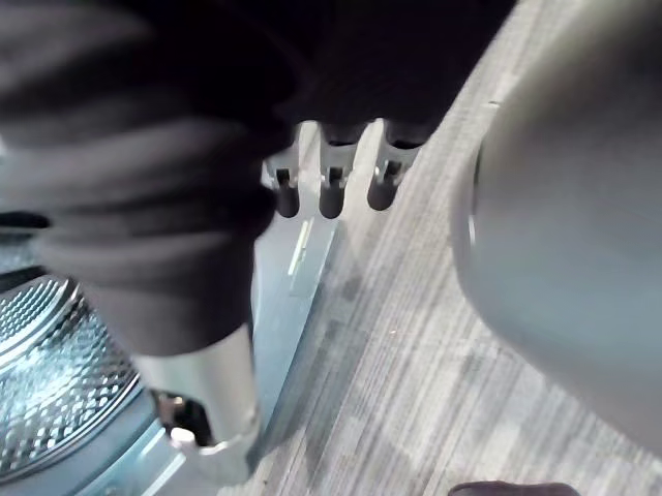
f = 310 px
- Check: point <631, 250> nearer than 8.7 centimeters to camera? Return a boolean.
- False
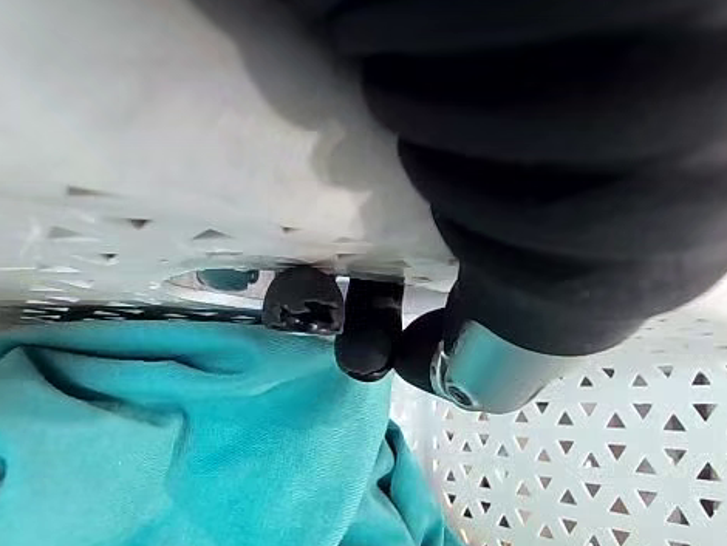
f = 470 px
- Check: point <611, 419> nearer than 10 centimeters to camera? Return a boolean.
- False
